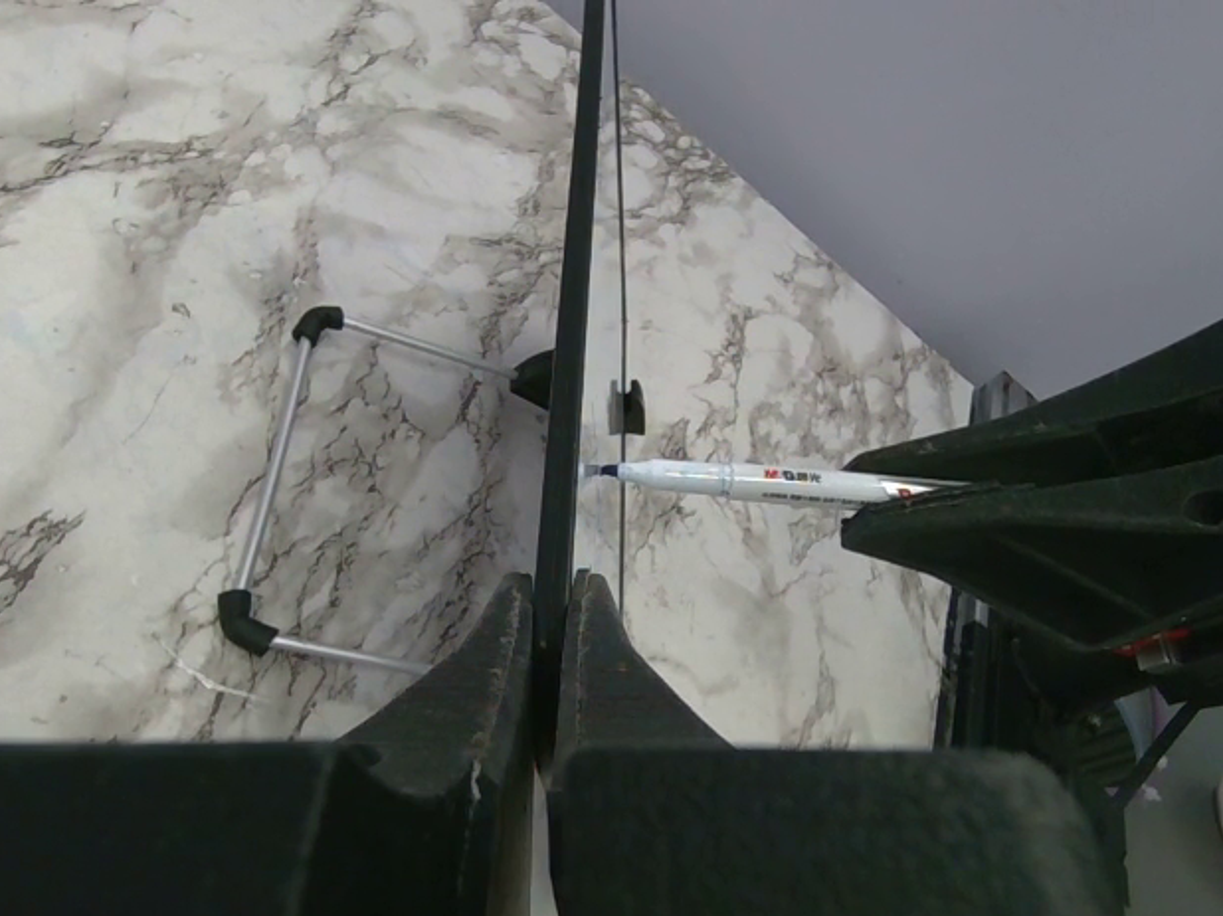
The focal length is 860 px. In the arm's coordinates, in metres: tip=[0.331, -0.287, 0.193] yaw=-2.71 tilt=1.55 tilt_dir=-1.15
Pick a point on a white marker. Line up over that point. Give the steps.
White marker: pixel (814, 483)
Going straight down, the gripper lands at: (296, 847)
Gap right in the image ≈ 0.079 m
Gap up in the image ≈ 0.061 m
Image right, in the arm's axes = (cos(yaw), sin(yaw)) = (cos(-2.71), sin(-2.71)) = (-0.908, -0.418)
Image up, in the arm's axes = (-sin(yaw), cos(yaw)) = (0.418, -0.908)
Move = gap right · image right + gap up · image up = 0.079 · (-0.908, -0.418) + 0.061 · (0.418, -0.908) = (-0.046, -0.088) m
Goal = tip + move = (0.331, -0.287) + (-0.046, -0.088) = (0.285, -0.375) m
Length of the move = √((-0.046)² + (-0.088)²) = 0.099 m
Lined up before the move (within 0.02 m)? 0.099 ≥ 0.02, so no
